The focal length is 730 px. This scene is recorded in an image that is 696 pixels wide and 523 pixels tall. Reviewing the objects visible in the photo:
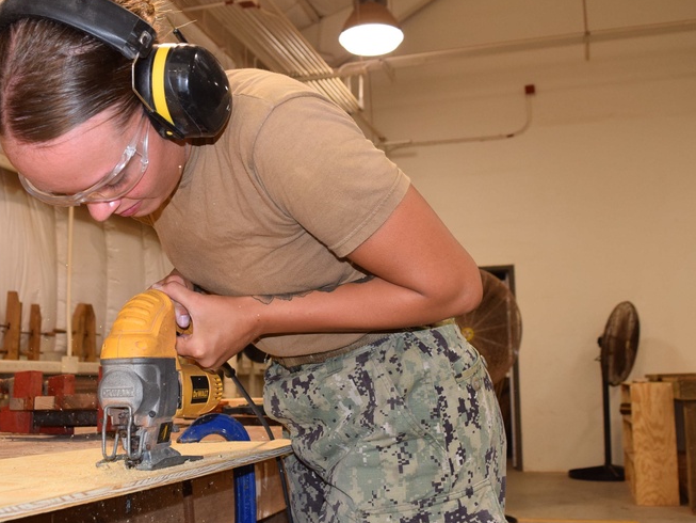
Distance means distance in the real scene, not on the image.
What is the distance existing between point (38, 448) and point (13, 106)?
805mm

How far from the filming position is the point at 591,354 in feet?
24.9

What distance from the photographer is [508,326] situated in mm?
4147

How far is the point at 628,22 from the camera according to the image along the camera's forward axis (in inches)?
308

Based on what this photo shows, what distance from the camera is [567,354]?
7.61 meters

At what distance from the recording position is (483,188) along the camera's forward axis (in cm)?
814

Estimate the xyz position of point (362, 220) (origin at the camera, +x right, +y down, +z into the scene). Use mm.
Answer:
(19, -56, 1002)

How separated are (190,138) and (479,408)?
2.19 feet

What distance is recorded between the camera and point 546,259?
25.7ft

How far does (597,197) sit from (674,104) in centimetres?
119

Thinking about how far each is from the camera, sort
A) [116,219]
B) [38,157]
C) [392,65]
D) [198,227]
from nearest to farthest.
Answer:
[38,157] → [198,227] → [116,219] → [392,65]

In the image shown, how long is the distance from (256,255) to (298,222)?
0.12m

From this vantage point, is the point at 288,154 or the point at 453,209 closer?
the point at 288,154

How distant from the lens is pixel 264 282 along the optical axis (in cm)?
121

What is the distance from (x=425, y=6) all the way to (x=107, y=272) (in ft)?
16.2

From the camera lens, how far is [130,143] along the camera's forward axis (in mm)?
1026

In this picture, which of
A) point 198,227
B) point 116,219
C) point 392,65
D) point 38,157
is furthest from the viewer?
point 392,65

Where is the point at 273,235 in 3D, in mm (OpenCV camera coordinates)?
(-119, -41, 1158)

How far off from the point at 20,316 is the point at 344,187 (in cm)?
385

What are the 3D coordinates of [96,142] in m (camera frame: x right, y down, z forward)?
(-0.35, -0.16, 0.99)

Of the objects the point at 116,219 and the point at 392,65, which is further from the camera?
the point at 392,65

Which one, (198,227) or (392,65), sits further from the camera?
(392,65)

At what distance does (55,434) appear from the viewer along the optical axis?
1930mm
